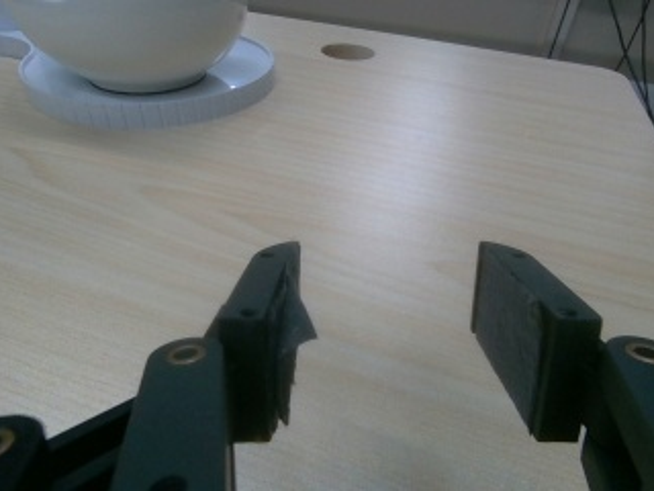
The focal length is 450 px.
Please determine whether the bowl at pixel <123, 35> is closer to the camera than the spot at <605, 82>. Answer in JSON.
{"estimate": true}

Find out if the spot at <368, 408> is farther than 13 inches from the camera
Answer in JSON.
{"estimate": false}

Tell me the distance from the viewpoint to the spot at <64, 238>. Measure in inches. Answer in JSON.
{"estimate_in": 7.8}

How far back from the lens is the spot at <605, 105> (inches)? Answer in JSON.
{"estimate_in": 13.6}

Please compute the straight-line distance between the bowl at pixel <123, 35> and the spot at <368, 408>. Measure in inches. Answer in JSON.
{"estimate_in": 8.8}

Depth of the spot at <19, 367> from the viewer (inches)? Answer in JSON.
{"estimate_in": 5.8}

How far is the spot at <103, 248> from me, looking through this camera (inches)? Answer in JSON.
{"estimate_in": 7.6}

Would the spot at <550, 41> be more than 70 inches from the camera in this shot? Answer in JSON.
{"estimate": false}

